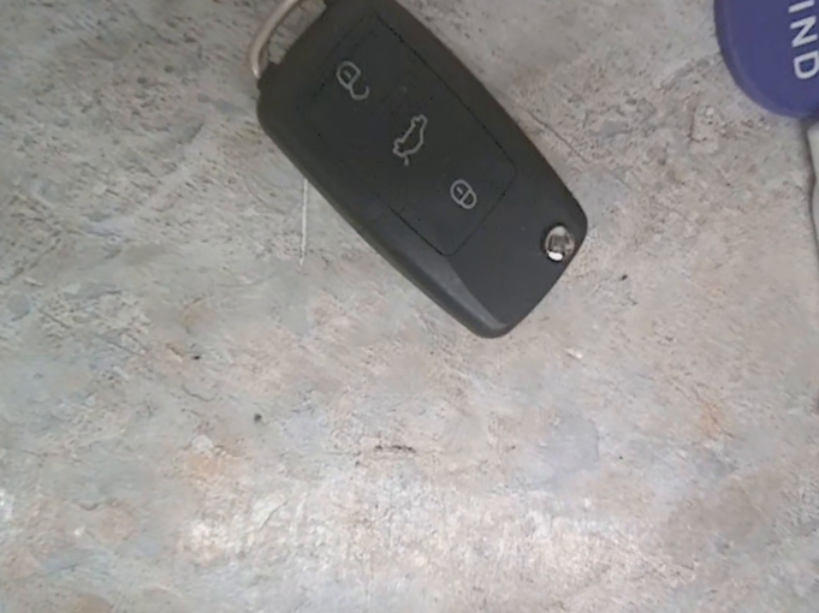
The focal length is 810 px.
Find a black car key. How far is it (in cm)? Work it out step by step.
Location: (374, 106)
Edge pixels: (345, 218), (480, 83)
Apparent size = sqrt((480 - 345)**2 + (218 - 83)**2) = 191 px
Actual size ~ 3.3 cm
Depth = focal length * actual size / apparent size = 810 * 3.3 / 191 = 14.0 cm
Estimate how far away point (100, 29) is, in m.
0.14
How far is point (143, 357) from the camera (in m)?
0.15
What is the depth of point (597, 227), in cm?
17.3
